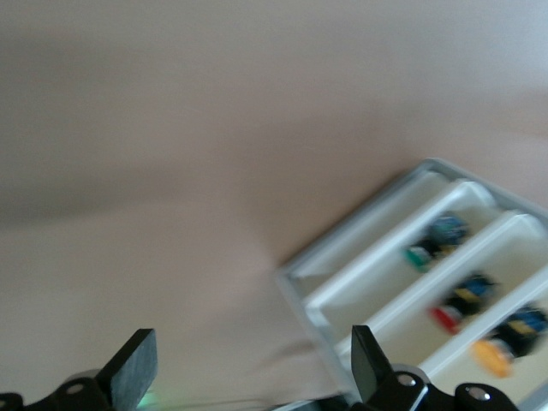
**Question:** For the hand to aim right at the drawer at (445, 360), up or down according to its camera? Reply in plain English.
**Answer:** In the wrist camera image, pointing straight at the drawer at (445, 360) requires the gripper to move down.

**Question:** Is the gap between the fingertips and the orange-capped button at (493, 353) smaller than 0.7 metres? Answer yes or no.
**Answer:** Yes

**Question:** sideways move needed to align with the drawer at (445, 360)? I need it in m. A rough figure will do. Reply in plain English.
**Answer:** The horizontal offset in the image from the tool tip to the drawer at (445, 360) is 0.17 metres right.

**Question:** Along the direction of approach, how far does the drawer at (445, 360) lie ahead of the tips? I need it in m. A rough figure will do. Reply in plain English.
**Answer:** Only counting the approach direction, the drawer at (445, 360) is forward of the fingertip plane by 0.14 metres.

